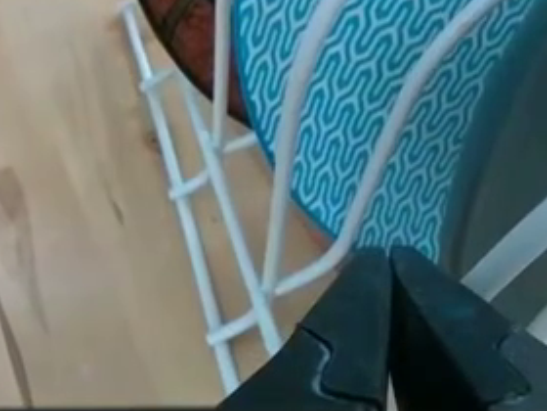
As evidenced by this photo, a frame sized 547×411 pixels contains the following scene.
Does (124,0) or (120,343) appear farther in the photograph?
(124,0)

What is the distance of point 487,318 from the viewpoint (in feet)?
0.251

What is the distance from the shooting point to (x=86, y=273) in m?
0.270

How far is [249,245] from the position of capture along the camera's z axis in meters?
0.269

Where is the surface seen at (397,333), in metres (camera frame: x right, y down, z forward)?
(0.017, 0.018, 0.088)

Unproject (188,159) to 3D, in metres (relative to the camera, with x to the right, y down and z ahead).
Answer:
(-0.038, -0.022, 0.300)

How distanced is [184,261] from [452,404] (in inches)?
8.21

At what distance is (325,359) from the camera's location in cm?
6.9

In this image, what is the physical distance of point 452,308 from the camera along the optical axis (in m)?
0.080

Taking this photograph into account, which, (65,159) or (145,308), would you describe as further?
(65,159)

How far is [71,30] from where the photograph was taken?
36.3 cm

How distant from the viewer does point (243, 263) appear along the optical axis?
264 mm

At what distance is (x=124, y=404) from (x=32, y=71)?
0.192 meters

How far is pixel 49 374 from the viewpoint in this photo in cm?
24.6

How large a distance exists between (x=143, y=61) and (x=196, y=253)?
123 millimetres

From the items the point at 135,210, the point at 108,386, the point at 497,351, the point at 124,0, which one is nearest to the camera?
the point at 497,351

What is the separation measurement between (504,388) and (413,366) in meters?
0.024

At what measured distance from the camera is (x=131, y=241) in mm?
277

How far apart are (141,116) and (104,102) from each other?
22mm

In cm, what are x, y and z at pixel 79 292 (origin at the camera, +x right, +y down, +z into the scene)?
(-7.6, 3.4, 26.5)

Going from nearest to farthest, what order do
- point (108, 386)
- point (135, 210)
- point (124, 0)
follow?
point (108, 386) → point (135, 210) → point (124, 0)
